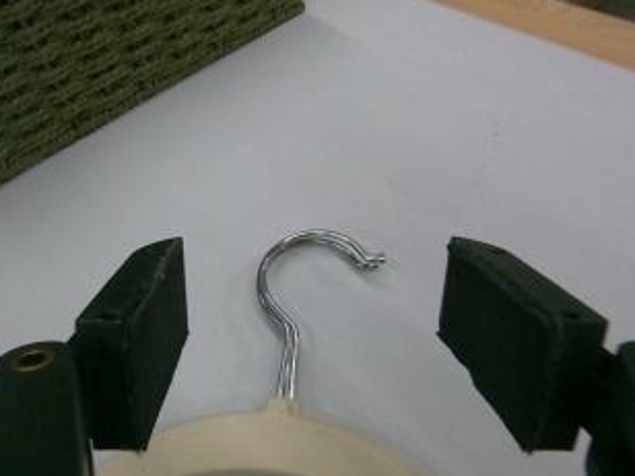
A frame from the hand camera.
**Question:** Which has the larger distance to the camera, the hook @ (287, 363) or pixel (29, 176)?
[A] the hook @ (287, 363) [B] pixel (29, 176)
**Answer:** B

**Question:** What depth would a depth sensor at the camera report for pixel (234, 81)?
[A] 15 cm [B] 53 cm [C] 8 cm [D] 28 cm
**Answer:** D

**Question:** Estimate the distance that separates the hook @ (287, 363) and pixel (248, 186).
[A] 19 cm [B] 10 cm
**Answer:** B

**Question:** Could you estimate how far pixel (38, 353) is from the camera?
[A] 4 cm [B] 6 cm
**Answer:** B

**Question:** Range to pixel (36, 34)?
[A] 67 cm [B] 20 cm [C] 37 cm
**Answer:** B

